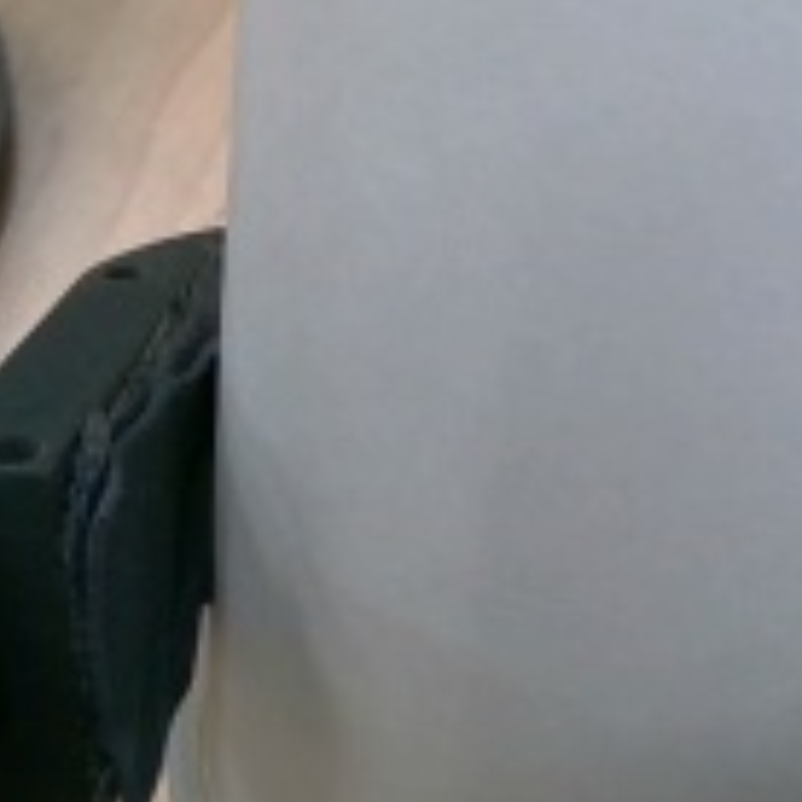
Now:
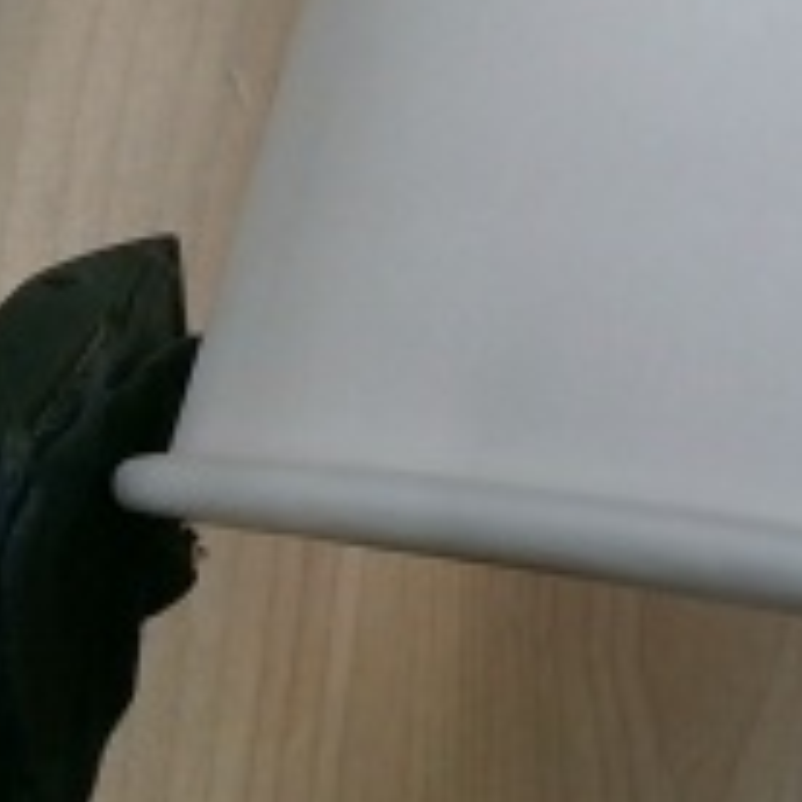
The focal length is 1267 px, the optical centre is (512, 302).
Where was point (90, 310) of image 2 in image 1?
on the gripper
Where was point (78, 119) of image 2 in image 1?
hidden
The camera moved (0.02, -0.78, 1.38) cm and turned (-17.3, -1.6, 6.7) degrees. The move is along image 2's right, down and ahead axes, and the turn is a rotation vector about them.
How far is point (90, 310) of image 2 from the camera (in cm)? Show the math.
Match in image 1: it moves with the camera, so can't triangulate
Depth: about 8.0 cm
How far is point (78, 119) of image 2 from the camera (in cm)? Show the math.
Match in image 1: hidden, so can't triangulate
Depth: about 19.3 cm
